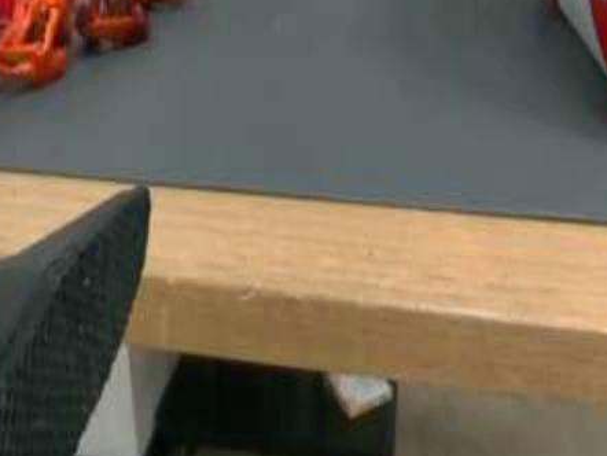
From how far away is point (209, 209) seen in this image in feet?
0.822

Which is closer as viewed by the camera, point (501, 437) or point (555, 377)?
point (555, 377)

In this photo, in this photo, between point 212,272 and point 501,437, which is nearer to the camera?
point 212,272

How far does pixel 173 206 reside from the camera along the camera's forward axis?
253 millimetres

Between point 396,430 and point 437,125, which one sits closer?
point 437,125

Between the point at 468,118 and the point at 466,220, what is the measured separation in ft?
0.287

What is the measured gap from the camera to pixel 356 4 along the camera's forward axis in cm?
49.3

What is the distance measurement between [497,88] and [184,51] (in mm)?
182

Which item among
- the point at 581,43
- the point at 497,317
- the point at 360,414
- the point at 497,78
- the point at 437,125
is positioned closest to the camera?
the point at 497,317

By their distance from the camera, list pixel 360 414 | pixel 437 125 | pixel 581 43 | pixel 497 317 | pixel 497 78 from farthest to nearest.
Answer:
pixel 360 414 → pixel 581 43 → pixel 497 78 → pixel 437 125 → pixel 497 317

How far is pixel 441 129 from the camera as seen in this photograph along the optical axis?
307 millimetres

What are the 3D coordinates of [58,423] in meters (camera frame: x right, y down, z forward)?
(-0.032, 0.019, 0.093)

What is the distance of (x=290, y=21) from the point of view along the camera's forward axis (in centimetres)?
45.4

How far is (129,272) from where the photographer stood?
0.379 ft

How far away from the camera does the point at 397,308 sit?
20.3 cm

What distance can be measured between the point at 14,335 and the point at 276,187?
7.13 inches

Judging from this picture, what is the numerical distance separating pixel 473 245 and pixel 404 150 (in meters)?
0.070

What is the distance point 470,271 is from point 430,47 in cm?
21.8

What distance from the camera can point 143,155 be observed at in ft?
0.935

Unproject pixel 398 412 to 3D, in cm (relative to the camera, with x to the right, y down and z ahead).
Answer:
(19.7, 28.3, 137.1)

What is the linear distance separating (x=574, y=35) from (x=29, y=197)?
0.349m

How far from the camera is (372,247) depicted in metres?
0.229

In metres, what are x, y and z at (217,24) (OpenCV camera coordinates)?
(-0.056, -0.101, 0.444)
